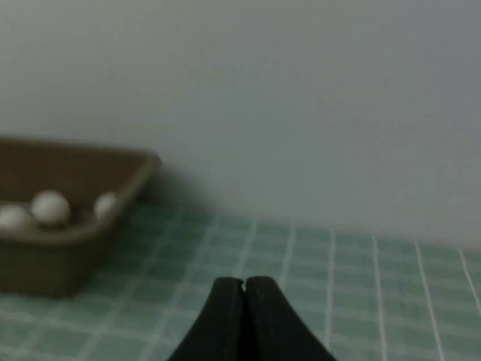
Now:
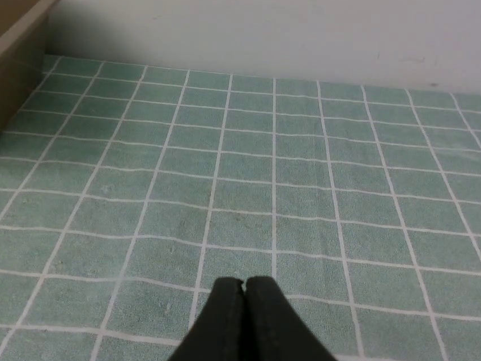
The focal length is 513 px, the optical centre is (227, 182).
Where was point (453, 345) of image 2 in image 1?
out of view
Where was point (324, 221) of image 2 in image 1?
out of view
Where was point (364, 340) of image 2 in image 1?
out of view
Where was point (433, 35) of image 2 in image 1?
out of view
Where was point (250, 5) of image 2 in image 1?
[311, 167]
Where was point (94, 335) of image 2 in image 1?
out of view
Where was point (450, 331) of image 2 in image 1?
out of view
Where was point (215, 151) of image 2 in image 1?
hidden
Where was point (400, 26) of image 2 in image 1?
[451, 191]
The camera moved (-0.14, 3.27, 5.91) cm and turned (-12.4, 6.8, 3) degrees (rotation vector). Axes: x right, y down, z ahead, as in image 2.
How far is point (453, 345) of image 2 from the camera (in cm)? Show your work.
Match in image 1: out of view, so can't triangulate
Depth by eye ≈ 29.3 cm
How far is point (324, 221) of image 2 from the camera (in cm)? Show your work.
Match in image 1: out of view, so can't triangulate
Depth by eye ≈ 37.6 cm
